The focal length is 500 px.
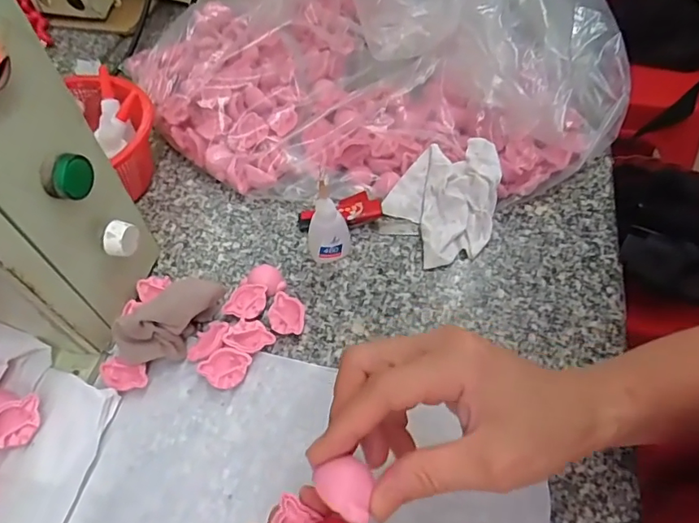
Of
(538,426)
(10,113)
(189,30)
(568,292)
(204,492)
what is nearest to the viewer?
(538,426)

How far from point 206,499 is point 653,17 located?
1.226m

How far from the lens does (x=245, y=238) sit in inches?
17.95

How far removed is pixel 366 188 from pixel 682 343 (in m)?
0.277

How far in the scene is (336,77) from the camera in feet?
1.840

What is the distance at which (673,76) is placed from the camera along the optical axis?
0.979 m

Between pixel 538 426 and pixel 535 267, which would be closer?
pixel 538 426

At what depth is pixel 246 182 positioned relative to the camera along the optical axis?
1.560 ft

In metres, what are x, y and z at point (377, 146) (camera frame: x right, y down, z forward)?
(0.026, -0.108, 0.471)

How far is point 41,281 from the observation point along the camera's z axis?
1.014ft

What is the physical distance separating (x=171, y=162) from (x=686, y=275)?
640 mm

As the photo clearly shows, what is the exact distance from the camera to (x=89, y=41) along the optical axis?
0.639 metres

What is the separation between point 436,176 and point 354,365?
0.256 metres

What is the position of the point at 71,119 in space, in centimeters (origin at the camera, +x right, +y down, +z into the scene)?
(-17.2, -8.7, 31.0)

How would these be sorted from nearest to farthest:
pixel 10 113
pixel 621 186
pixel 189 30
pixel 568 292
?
pixel 10 113
pixel 568 292
pixel 189 30
pixel 621 186

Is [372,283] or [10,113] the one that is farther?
[372,283]

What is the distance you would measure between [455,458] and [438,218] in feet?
0.870

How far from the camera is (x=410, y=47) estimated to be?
1.562 ft

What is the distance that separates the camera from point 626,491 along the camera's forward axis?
32.5cm

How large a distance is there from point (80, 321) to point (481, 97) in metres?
0.378

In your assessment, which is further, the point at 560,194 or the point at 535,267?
the point at 560,194

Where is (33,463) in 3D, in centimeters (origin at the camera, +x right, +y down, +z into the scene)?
(-21.0, 13.4, 33.4)

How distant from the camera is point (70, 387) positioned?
35.8 cm
